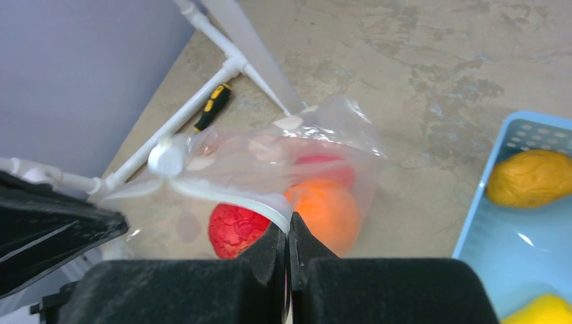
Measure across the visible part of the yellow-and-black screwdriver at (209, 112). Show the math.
Actual size ≈ 10.5 cm
Opposite edges: (197, 132), (228, 85)
Size in pixels = √((228 - 197)² + (132 - 85)²) = 56 px
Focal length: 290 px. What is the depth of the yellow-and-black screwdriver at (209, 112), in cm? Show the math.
Depth = focal length · actual size / size in pixels = 290 · 10.5 / 56 = 54.4 cm
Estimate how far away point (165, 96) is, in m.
0.62
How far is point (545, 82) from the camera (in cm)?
38.6
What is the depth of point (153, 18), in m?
0.60
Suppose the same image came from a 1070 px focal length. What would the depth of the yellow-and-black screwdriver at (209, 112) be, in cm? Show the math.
Depth = focal length · actual size / size in pixels = 1070 · 10.5 / 56 = 200.6 cm
